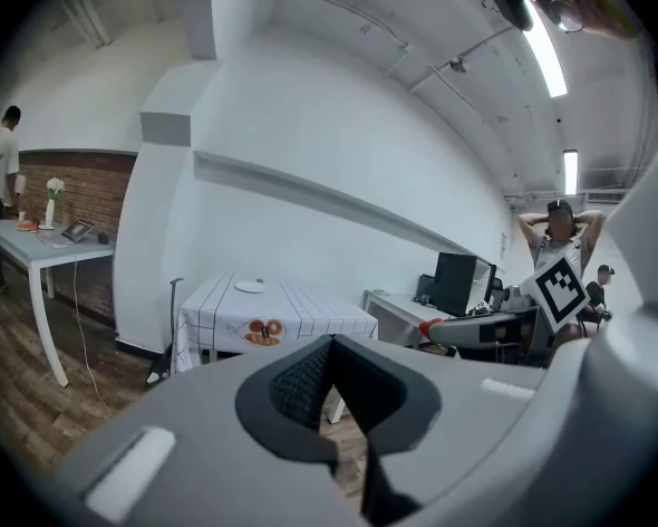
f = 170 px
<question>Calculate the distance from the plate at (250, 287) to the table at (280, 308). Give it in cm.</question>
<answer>24.5 centimetres.</answer>
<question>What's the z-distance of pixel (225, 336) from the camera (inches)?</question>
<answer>20.1 inches.</answer>
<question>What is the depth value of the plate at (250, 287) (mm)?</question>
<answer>803 millimetres.</answer>
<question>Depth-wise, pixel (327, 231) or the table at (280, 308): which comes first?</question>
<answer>The table at (280, 308).</answer>
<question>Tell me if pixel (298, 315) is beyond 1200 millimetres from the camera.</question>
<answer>No.</answer>
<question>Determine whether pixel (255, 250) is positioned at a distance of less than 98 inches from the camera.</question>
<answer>Yes.</answer>
